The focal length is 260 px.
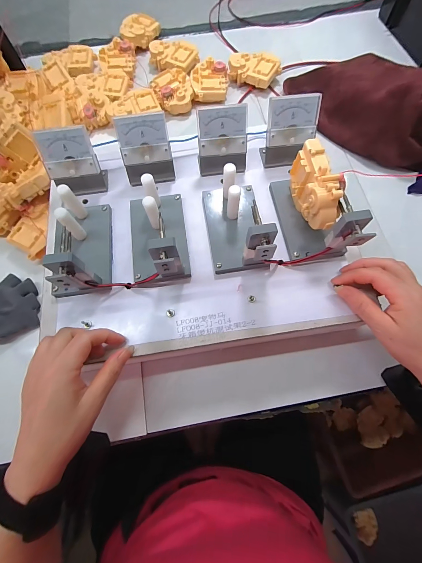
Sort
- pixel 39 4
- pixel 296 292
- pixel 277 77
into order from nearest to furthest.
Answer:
pixel 296 292, pixel 277 77, pixel 39 4

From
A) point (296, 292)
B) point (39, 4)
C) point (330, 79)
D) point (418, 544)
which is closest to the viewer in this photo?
point (296, 292)

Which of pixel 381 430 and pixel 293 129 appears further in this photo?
pixel 381 430

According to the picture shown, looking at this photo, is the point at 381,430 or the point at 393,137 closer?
the point at 393,137

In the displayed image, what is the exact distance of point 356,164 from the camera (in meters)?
0.473

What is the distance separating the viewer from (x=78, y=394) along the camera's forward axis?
0.814 ft

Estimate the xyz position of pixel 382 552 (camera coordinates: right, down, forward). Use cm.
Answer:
(62.2, 98.1, 95.8)

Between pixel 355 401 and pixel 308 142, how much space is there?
100.3 cm

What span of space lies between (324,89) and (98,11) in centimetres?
58.6

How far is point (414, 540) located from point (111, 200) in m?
1.408

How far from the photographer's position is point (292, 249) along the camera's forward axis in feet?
1.082

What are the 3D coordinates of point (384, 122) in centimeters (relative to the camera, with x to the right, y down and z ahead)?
(27.9, -25.6, 42.7)

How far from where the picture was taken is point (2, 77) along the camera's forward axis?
485 mm

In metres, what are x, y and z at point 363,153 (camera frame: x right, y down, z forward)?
(0.266, -0.223, 0.462)

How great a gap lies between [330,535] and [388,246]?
3.426 feet

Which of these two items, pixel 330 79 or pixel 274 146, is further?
pixel 330 79

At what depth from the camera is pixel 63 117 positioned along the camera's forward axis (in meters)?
0.451

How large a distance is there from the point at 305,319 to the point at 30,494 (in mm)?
301

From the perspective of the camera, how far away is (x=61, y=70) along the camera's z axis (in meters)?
0.507

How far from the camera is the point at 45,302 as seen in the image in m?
0.315

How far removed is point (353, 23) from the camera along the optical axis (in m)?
0.607

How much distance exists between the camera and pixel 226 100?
0.533m

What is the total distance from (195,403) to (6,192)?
1.280 feet
